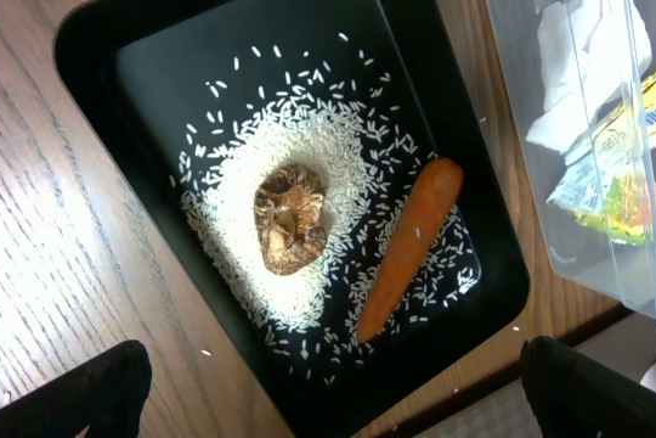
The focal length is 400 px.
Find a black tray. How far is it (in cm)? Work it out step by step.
Location: (397, 29)
Edge pixels: (173, 248), (454, 64)
Size in the image = √((454 − 173)² + (248 − 64)²) = 336 px
Actual size ≈ 19.6 cm
Distance from the camera = focal length × actual size / size in the image = 400 × 19.6 / 336 = 23.3 cm
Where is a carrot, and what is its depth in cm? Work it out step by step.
Location: (429, 202)
Edge pixels: (360, 342), (450, 160)
Size in the image = √((450 − 360)² + (342 − 160)²) = 203 px
Actual size ≈ 13.6 cm
Distance from the camera = focal length × actual size / size in the image = 400 × 13.6 / 203 = 26.8 cm
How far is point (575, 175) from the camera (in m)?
0.268
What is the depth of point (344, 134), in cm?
25.2
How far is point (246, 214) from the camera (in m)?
0.240
